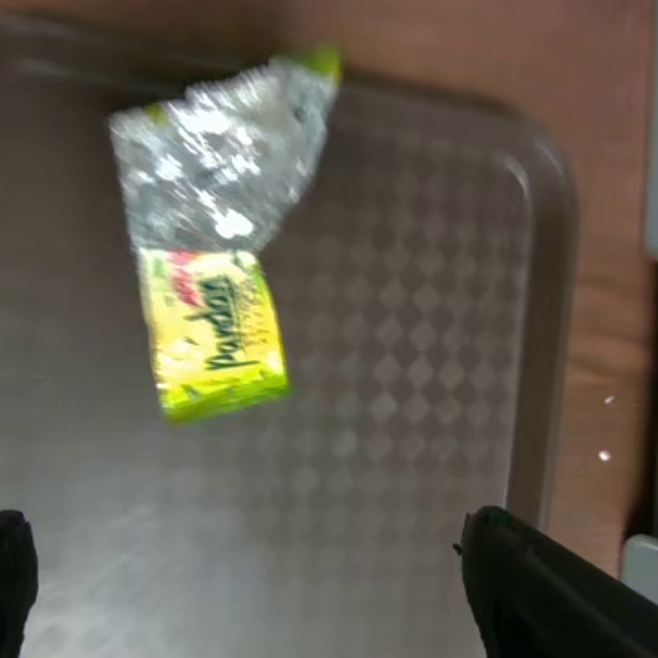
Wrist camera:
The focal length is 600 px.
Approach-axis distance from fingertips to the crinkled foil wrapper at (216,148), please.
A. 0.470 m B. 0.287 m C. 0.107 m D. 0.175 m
D.
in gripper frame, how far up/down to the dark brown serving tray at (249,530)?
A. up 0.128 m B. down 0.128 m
B.
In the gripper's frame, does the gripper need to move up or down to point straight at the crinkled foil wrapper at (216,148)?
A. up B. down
A.
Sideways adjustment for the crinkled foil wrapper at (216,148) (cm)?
Left 1.0 cm.
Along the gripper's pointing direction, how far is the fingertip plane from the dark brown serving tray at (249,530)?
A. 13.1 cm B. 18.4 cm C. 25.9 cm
A.
